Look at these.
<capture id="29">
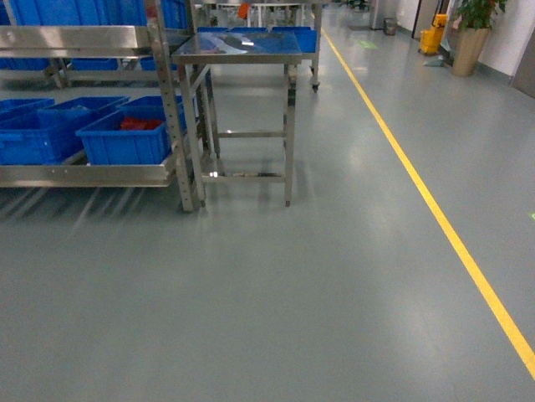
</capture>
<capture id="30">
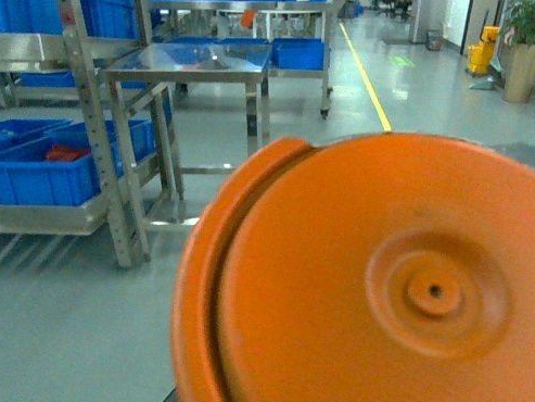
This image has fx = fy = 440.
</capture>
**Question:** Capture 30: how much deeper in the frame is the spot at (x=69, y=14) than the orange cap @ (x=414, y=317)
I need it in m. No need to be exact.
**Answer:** 1.29 m

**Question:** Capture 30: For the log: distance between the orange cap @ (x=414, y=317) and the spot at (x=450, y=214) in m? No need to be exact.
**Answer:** 0.02 m

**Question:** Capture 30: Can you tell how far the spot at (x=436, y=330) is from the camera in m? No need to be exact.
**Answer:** 0.07 m

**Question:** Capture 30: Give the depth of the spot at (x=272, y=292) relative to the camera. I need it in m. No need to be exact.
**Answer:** 0.07 m

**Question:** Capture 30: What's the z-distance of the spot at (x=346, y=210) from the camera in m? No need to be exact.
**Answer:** 0.08 m

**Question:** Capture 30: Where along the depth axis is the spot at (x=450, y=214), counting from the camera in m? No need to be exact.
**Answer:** 0.08 m

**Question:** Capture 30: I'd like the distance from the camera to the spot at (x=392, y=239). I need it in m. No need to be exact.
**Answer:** 0.08 m

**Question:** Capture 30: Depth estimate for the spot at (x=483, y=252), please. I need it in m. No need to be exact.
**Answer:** 0.07 m

